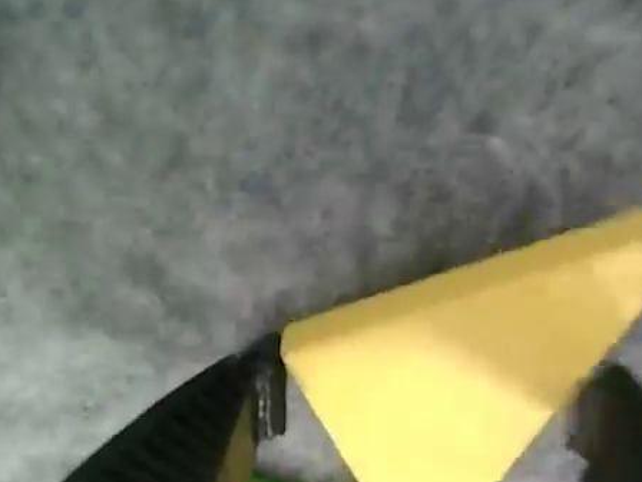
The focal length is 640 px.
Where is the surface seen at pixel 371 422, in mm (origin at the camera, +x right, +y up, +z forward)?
(9, -32, 113)

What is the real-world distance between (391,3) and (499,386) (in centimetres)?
6.3

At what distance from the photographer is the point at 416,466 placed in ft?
0.39

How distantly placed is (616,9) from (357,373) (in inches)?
2.66

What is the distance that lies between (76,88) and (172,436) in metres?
0.05

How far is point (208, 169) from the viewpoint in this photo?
101mm

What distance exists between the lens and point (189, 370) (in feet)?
0.39

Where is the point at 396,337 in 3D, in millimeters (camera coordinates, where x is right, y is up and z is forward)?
(12, -16, 103)

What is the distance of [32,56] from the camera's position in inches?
3.64

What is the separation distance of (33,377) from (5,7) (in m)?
0.06

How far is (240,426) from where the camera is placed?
10.3 cm

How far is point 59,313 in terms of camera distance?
11.2 cm

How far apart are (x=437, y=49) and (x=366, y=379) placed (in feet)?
0.18

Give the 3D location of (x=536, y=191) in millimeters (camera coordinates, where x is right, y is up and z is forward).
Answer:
(35, 8, 105)

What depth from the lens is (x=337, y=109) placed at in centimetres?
9.8

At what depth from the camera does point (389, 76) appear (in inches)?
3.76

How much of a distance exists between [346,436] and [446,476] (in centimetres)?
2.1

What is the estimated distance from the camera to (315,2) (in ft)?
0.30
